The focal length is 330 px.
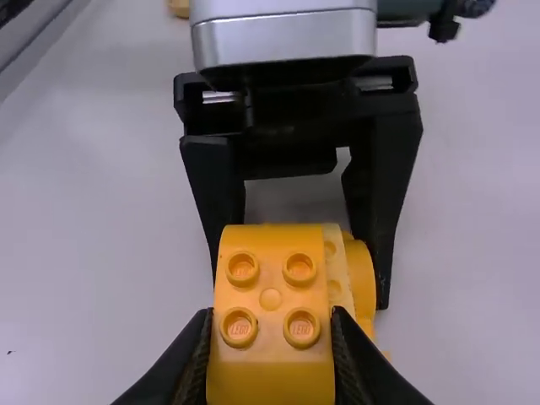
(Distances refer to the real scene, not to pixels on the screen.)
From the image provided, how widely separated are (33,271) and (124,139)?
0.359 ft

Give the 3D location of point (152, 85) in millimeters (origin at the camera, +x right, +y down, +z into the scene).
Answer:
(-104, -106, 289)

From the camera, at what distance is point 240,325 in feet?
0.29

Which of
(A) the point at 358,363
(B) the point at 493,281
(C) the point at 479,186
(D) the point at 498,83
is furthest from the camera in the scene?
(D) the point at 498,83

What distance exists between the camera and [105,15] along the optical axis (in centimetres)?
40.4

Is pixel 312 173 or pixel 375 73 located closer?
pixel 375 73

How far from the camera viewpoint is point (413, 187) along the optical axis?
19.7cm

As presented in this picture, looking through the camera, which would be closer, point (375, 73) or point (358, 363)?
point (358, 363)

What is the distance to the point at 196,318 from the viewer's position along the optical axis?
0.278ft

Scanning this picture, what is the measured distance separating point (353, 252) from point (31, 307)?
15.7cm

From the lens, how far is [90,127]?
255mm

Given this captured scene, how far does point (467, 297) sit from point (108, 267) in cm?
17.8

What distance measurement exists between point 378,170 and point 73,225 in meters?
0.17

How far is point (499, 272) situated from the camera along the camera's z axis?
0.16 meters

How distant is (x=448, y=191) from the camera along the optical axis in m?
0.19

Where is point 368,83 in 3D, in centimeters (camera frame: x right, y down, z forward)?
(4.0, -5.1, 13.6)

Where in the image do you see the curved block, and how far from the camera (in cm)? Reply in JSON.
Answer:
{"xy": [270, 325], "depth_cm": 8.7}

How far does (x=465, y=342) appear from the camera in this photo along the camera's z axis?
14.0cm
